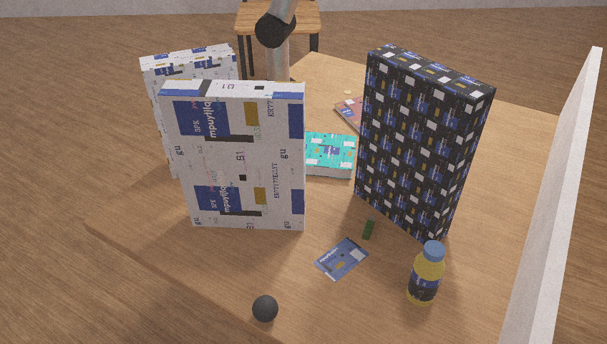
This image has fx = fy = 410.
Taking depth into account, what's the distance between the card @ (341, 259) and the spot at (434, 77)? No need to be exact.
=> 34cm
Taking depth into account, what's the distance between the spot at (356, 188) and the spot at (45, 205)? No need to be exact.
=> 156cm
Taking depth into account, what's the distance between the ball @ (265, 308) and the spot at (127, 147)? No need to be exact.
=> 173cm
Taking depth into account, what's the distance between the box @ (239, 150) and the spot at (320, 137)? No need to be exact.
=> 32cm
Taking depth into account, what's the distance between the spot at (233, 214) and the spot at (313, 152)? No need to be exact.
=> 24cm
